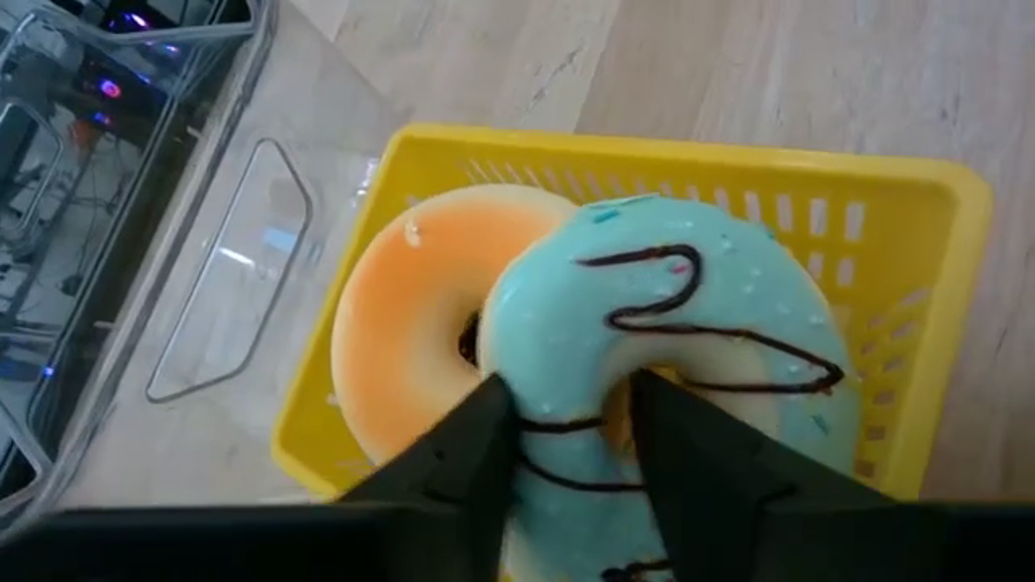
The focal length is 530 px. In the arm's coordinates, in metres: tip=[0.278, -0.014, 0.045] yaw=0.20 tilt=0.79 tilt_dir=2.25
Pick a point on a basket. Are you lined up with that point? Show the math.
Basket: pixel (906, 178)
Spot straight below the gripper: (570, 387)
Gap right in the image ≈ 0.066 m
Gap up in the image ≈ 0.033 m
Image right, in the arm's axes = (cos(yaw), sin(yaw)) = (cos(0.20), sin(0.20)) = (0.980, 0.199)
Image up, in the arm's axes = (-sin(yaw), cos(yaw)) = (-0.199, 0.980)
Move = gap right × image right + gap up × image up = 0.066 × (0.980, 0.199) + 0.033 × (-0.199, 0.980) = (0.058, 0.045) m
Target = tip + move = (0.278, -0.014) + (0.058, 0.045) = (0.336, 0.031) m
Length of the move = √(0.058² + 0.045²) = 0.073 m
Lined up (within 0.02 m)? 0.073 ≥ 0.02, so no
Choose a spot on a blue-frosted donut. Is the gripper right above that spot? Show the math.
Blue-frosted donut: pixel (680, 307)
Spot straight below the gripper: (570, 387)
Gap right in the image ≈ 0.026 m
Gap up in the image ≈ 0.010 m
Image right, in the arm's axes = (cos(yaw), sin(yaw)) = (cos(0.20), sin(0.20)) = (0.980, 0.199)
Image up, in the arm's axes = (-sin(yaw), cos(yaw)) = (-0.199, 0.980)
Move = gap right × image right + gap up × image up = 0.026 × (0.980, 0.199) + 0.010 × (-0.199, 0.980) = (0.023, 0.015) m
Target = tip + move = (0.278, -0.014) + (0.023, 0.015) = (0.301, 0.001) m
Length of the move = √(0.023² + 0.015²) = 0.027 m
Lined up (within 0.02 m)? 0.027 ≥ 0.02, so no
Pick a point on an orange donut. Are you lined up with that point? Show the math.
Orange donut: pixel (411, 324)
Spot straight below the gripper: (570, 387)
Gap right in the image ≈ -0.040 m
Gap up in the image ≈ 0.018 m
Image right, in the arm's axes = (cos(yaw), sin(yaw)) = (cos(0.20), sin(0.20)) = (0.980, 0.199)
Image up, in the arm's axes = (-sin(yaw), cos(yaw)) = (-0.199, 0.980)
Move = gap right × image right + gap up × image up = -0.040 × (0.980, 0.199) + 0.018 × (-0.199, 0.980) = (-0.043, 0.010) m
Target = tip + move = (0.278, -0.014) + (-0.043, 0.010) = (0.235, -0.004) m
Length of the move = √((-0.043)² + 0.010²) = 0.044 m
Lined up (within 0.02 m)? 0.044 ≥ 0.02, so no
